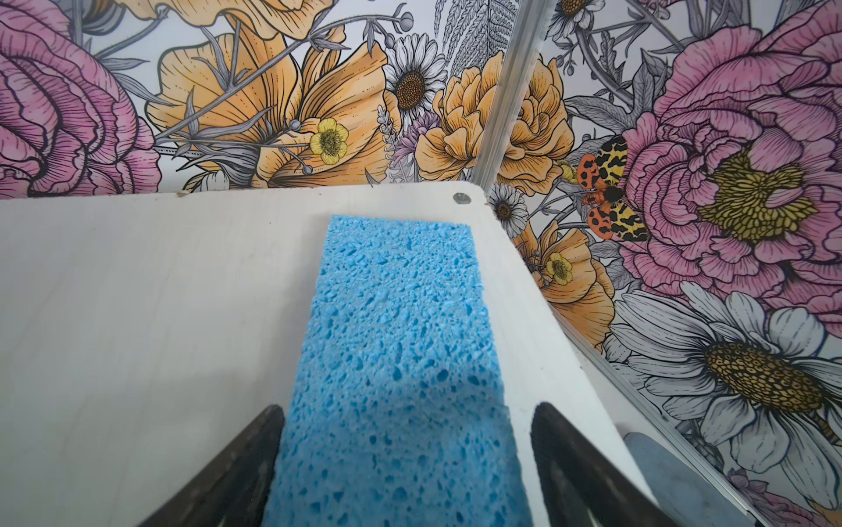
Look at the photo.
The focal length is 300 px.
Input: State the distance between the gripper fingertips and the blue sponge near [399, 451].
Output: 0.3in
